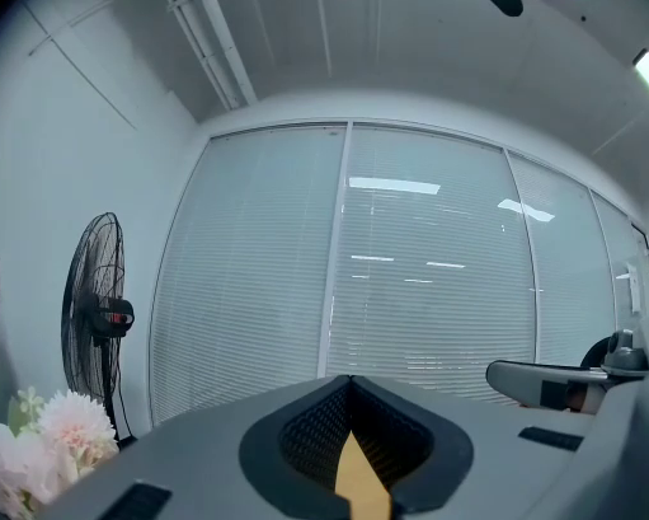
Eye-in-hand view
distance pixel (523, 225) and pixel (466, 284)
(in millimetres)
610
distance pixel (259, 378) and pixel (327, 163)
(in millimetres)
1203
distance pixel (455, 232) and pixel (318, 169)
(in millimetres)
838
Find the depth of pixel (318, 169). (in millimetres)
1095
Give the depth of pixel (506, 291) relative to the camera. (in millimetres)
705
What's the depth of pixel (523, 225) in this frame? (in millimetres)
786
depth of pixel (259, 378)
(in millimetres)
796
